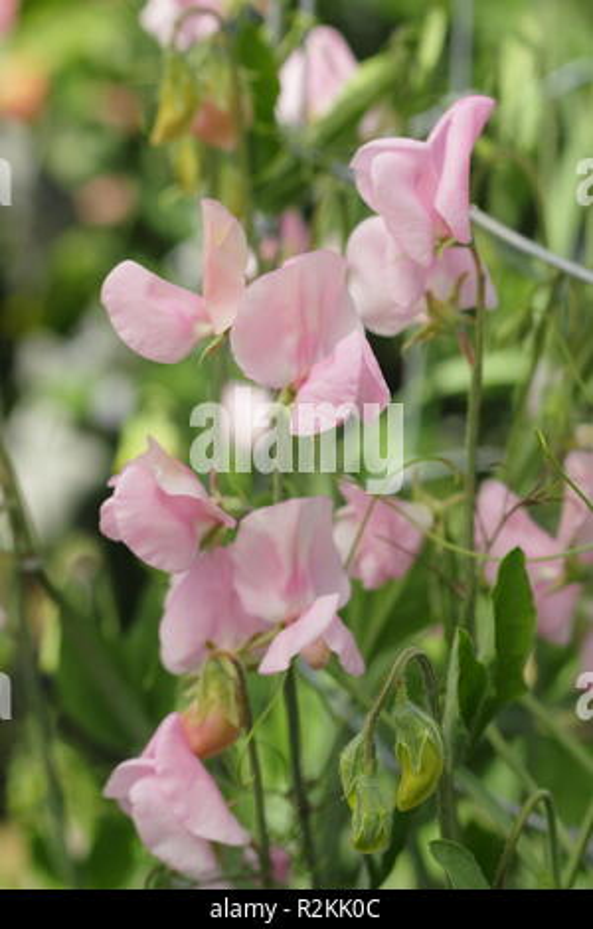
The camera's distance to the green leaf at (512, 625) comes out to 23 inches.
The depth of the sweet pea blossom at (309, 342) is 22 inches.
